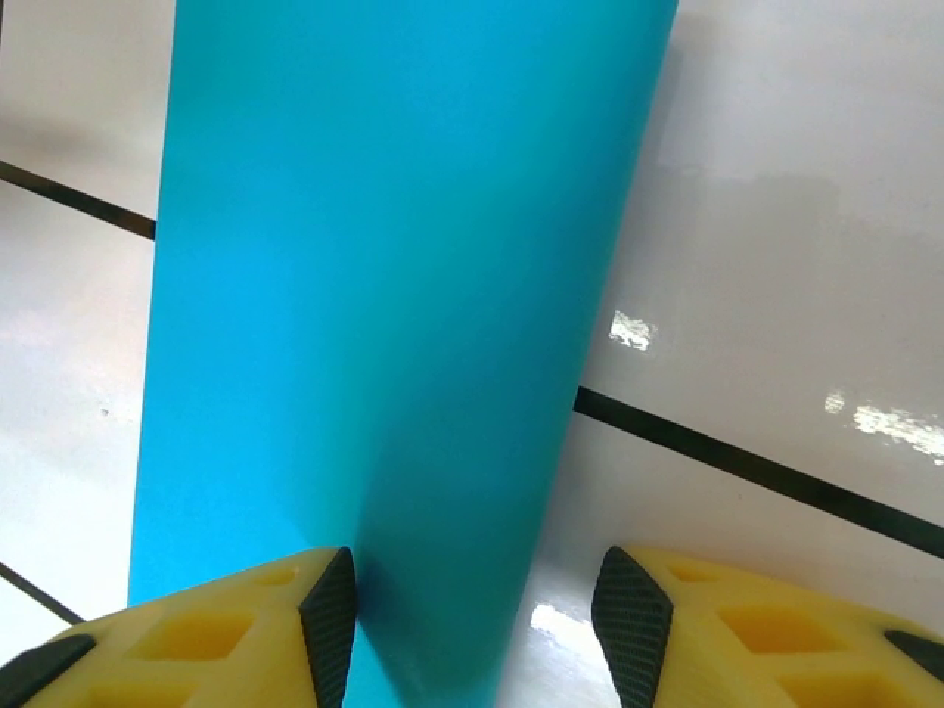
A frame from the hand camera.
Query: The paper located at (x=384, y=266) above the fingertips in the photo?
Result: Yes
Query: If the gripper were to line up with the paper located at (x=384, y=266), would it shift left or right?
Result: Left
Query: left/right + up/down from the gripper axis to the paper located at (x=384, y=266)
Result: Left by 1.6 centimetres, then up by 4.5 centimetres
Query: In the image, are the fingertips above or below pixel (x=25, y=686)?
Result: Above
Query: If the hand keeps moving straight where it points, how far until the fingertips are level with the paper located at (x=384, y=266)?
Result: Roughly 2.0 centimetres
